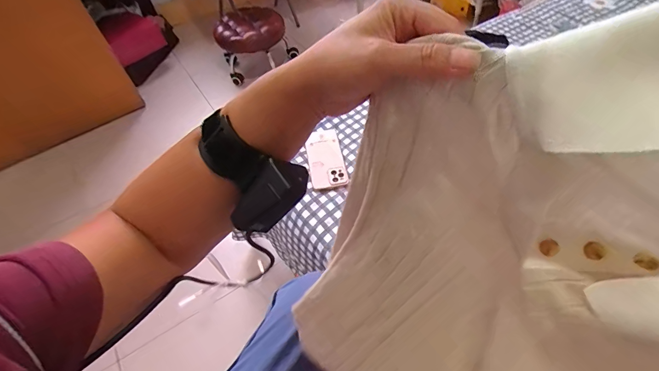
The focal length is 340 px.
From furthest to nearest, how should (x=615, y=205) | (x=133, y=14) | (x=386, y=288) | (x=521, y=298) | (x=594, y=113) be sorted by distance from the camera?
(x=133, y=14), (x=386, y=288), (x=521, y=298), (x=615, y=205), (x=594, y=113)

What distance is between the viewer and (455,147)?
23.5 cm

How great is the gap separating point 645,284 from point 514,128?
11.4 centimetres

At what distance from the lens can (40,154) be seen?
1.455 m

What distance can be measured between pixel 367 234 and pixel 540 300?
14.3 cm

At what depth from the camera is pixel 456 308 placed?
291 millimetres

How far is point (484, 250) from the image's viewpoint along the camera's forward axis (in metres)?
0.260

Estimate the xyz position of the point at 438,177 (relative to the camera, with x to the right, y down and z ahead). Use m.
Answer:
(0.083, -0.006, 0.254)

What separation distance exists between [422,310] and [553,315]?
10.8 centimetres

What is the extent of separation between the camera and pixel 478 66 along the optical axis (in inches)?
7.82

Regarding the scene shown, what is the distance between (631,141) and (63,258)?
1.136 ft

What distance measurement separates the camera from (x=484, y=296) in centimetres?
27.2

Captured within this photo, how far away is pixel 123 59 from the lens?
64.15 inches

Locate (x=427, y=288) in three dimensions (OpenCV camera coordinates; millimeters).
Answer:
(90, 94, 303)

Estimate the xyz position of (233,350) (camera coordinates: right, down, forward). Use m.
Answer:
(-0.165, 0.287, 0.601)

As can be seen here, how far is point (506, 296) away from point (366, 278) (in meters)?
0.122

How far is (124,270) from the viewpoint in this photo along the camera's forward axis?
26.9 cm

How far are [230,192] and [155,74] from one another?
168.7 cm

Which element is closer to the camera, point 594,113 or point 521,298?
point 594,113

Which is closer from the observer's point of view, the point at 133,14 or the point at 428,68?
the point at 428,68

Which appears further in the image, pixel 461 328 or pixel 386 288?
pixel 386 288

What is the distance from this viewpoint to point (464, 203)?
253mm

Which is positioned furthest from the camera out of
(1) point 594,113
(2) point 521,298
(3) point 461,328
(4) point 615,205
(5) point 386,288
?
(5) point 386,288
